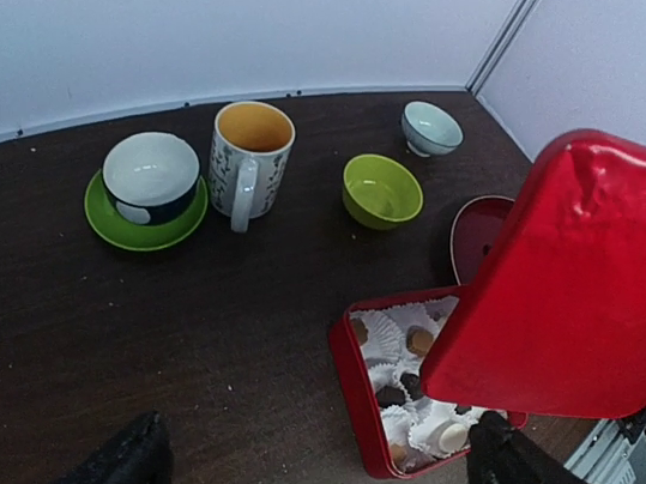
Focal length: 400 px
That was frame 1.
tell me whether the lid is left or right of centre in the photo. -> Right
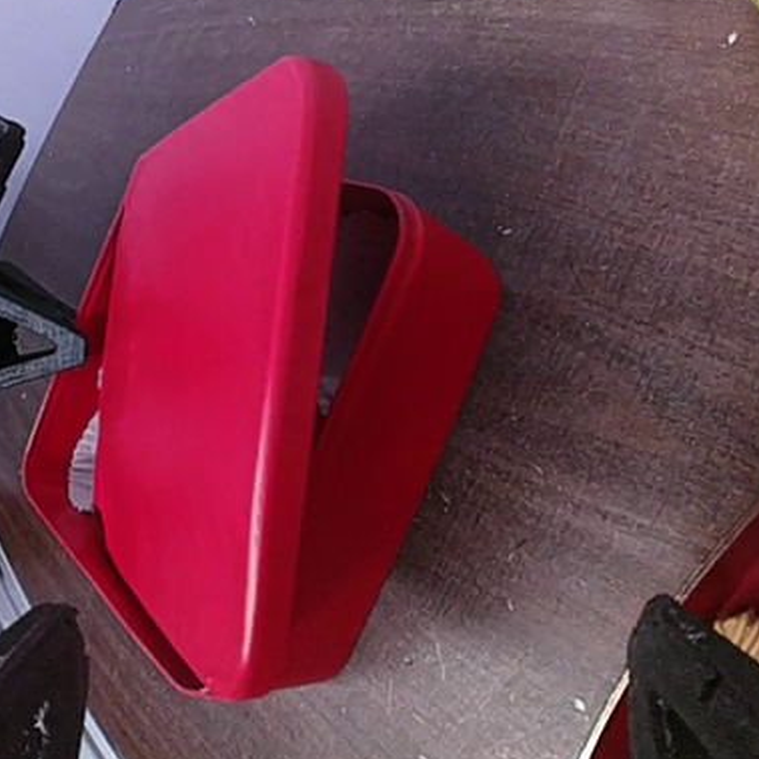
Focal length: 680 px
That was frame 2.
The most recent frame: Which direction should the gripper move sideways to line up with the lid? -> Left
